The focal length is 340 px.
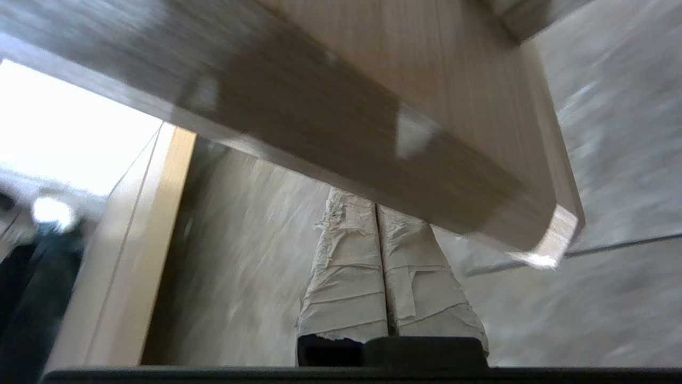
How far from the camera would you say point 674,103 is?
163mm

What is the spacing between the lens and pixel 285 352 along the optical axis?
1.153 ft

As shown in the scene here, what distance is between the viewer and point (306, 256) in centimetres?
38.4

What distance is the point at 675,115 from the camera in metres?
0.16
